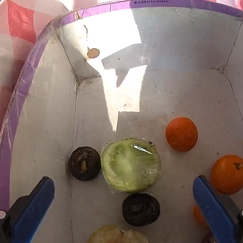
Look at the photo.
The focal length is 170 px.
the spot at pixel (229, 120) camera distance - 21.0 cm
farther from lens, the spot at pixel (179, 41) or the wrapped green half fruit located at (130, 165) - The spot at pixel (179, 41)
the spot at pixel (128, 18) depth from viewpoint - 18.8 cm
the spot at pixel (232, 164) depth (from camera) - 15.3 cm
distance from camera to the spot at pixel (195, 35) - 20.2 cm
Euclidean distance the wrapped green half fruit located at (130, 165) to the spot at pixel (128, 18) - 17.1 cm
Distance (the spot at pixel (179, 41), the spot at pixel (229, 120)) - 12.9 cm
